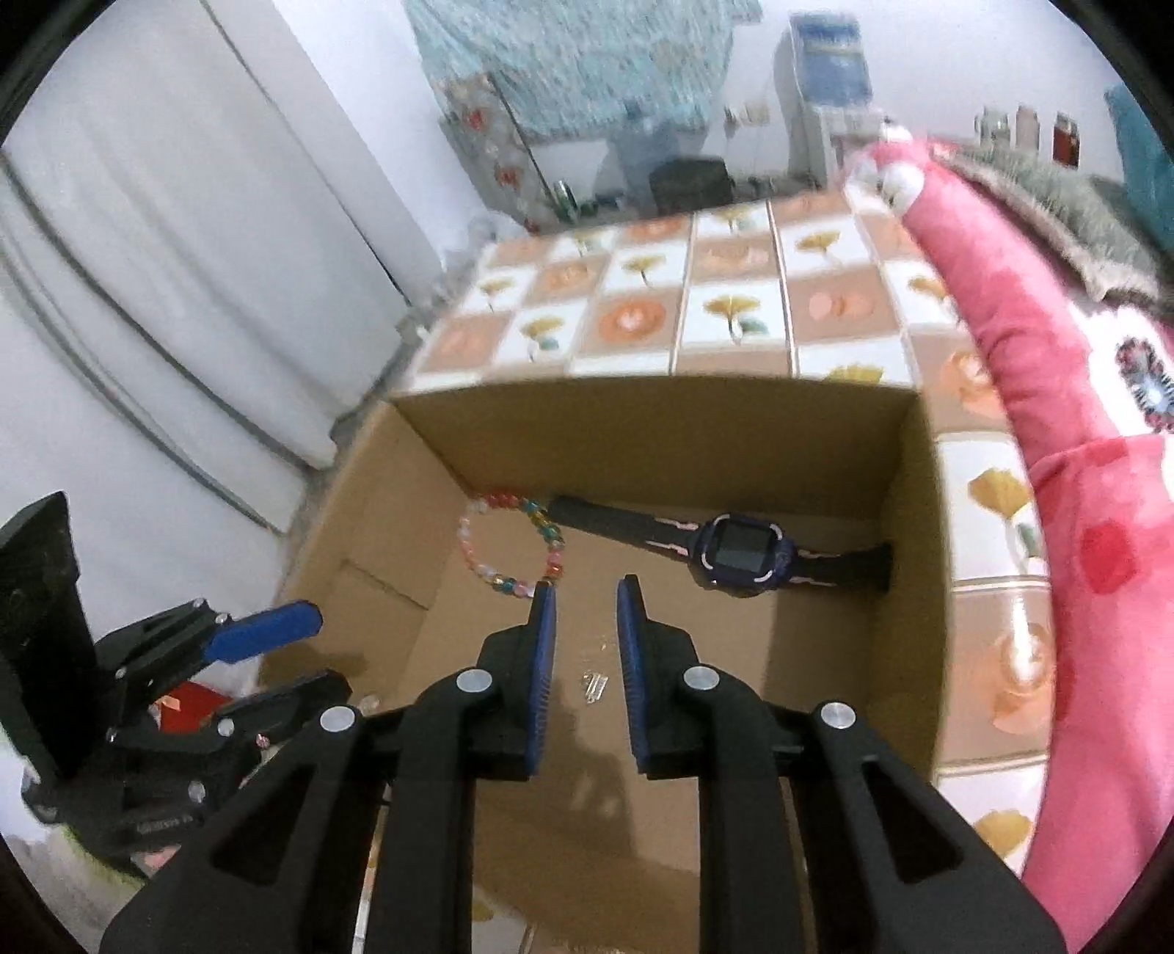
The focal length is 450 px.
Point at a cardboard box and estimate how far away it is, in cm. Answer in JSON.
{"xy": [588, 849], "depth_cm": 18.5}
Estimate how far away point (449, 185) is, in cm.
150.6
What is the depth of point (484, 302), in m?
0.520
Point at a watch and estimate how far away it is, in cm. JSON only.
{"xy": [731, 551], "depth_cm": 23.8}
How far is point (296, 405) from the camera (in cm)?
124.1
